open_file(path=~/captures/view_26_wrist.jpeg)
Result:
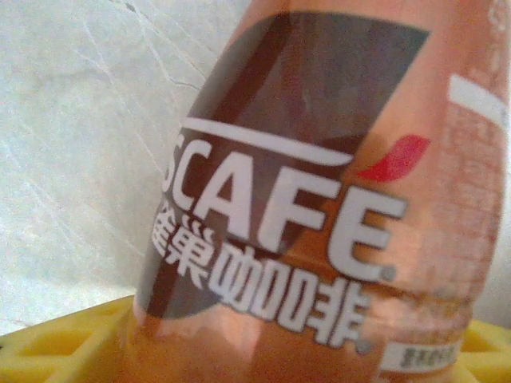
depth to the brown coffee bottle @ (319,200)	2 in.
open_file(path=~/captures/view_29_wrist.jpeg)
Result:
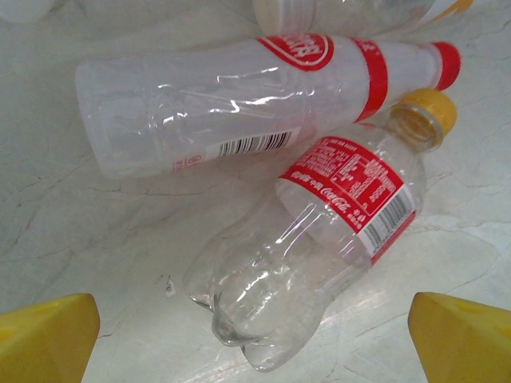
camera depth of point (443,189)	8 in.
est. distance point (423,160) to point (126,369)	8 in.
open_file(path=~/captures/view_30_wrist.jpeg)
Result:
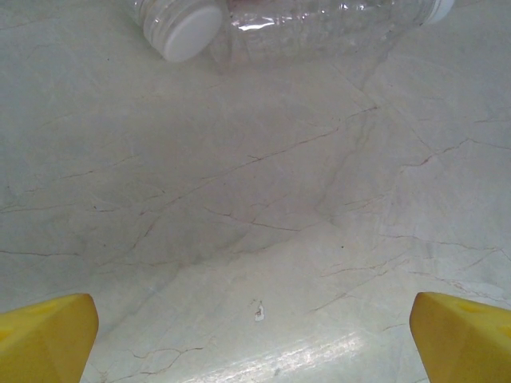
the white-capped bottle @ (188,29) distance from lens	6 in.
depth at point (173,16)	6 in.
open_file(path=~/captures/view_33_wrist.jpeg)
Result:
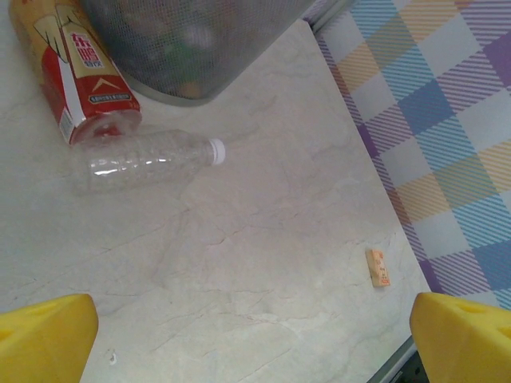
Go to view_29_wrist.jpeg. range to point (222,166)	7 in.
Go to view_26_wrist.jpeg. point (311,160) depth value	2 in.
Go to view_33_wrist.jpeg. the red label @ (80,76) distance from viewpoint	10 in.
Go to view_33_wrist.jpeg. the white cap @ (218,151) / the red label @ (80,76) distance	6 in.
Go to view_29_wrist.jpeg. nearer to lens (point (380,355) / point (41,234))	Point (41,234).
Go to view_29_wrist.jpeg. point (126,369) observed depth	6 in.
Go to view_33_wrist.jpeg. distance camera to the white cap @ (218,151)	14 in.
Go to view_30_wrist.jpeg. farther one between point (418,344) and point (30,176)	Point (30,176).
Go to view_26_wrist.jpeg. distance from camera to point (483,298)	4 in.
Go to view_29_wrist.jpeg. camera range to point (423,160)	8 in.
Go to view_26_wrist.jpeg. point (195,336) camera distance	2 in.
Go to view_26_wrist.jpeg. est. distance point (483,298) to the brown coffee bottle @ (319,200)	4 in.
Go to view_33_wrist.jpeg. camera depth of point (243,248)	15 in.
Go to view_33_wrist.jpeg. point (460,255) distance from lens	26 in.
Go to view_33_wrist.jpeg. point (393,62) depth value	28 in.
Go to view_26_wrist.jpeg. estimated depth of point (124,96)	3 in.
